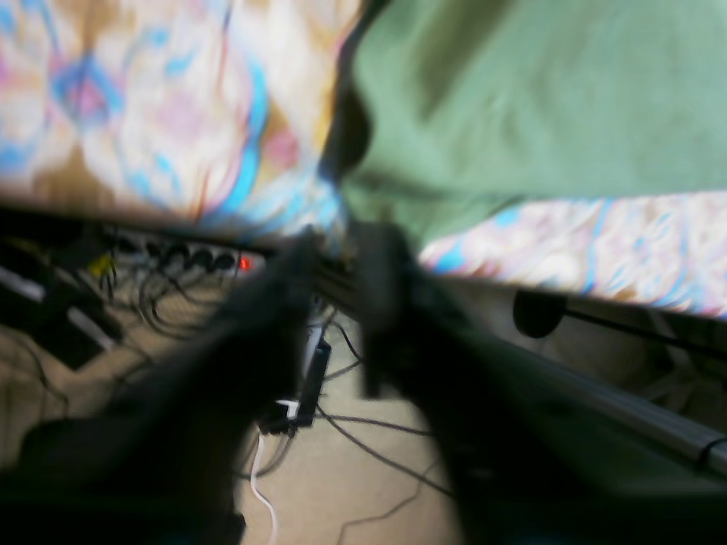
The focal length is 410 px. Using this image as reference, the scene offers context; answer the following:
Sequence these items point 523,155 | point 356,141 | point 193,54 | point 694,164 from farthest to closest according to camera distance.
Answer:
1. point 694,164
2. point 523,155
3. point 356,141
4. point 193,54

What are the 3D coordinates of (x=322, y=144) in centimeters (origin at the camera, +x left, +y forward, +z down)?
(1.3, 12.6, -3.9)

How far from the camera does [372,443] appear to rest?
1125 mm

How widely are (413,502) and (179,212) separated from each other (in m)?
1.345

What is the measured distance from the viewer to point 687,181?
0.209 metres

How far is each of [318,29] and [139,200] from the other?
70mm

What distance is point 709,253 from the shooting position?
0.253m

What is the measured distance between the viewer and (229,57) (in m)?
0.110

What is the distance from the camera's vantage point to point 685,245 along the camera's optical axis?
239 millimetres

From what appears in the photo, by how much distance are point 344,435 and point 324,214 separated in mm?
1056

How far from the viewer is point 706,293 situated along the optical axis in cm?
25.9

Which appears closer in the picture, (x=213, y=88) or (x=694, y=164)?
(x=213, y=88)

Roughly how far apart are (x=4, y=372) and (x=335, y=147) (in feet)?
2.835

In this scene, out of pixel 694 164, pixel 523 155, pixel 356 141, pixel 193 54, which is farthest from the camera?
pixel 694 164

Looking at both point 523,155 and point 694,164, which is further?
point 694,164

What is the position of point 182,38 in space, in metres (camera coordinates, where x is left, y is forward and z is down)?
(0.047, 0.104, -0.060)

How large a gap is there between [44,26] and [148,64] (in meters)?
0.022

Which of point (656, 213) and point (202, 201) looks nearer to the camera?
point (202, 201)

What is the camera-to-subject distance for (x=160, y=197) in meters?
0.108

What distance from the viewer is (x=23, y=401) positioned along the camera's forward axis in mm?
708

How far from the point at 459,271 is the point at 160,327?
0.761 m

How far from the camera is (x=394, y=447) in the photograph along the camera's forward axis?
3.811 ft

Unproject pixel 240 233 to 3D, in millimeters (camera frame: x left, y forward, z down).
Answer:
(37, 123, -12)
